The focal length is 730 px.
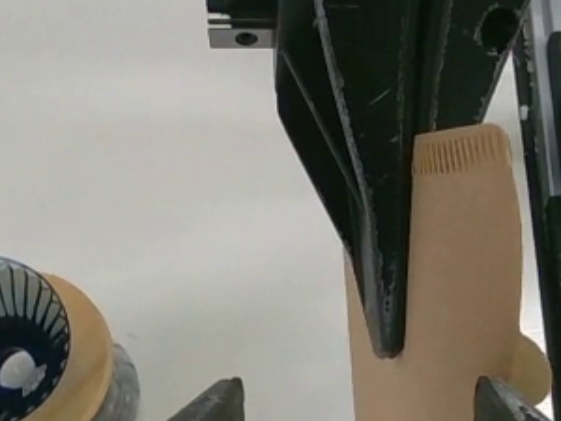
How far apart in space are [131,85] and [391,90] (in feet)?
1.807

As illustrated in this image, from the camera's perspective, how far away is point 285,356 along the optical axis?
0.541 meters

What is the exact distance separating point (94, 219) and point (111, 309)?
8.1cm

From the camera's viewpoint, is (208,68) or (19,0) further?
(19,0)

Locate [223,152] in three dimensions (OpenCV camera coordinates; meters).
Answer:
(-0.046, -0.047, 0.634)

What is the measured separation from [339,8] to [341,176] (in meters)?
0.056

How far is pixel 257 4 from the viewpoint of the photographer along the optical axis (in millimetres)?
197

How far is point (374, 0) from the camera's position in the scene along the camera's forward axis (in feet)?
0.472

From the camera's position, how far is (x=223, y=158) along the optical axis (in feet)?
2.070

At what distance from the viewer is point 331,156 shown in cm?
19.5

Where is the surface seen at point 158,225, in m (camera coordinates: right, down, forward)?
(-0.097, 0.014, 0.605)

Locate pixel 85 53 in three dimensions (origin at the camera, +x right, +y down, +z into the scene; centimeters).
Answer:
(-17.2, -13.7, 69.8)

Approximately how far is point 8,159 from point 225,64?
201mm

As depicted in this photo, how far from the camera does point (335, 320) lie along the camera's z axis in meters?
0.552

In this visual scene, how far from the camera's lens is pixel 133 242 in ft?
1.967

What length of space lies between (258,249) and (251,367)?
97mm

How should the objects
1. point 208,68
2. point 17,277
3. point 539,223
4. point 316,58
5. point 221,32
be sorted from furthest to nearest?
point 208,68 → point 539,223 → point 17,277 → point 221,32 → point 316,58

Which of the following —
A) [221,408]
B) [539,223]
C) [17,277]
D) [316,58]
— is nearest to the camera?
[221,408]

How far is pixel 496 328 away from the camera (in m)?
0.153

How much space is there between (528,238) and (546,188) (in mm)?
50

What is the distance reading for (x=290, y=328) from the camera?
0.551m

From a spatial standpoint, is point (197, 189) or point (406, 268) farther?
point (197, 189)

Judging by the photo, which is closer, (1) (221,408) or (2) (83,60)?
(1) (221,408)
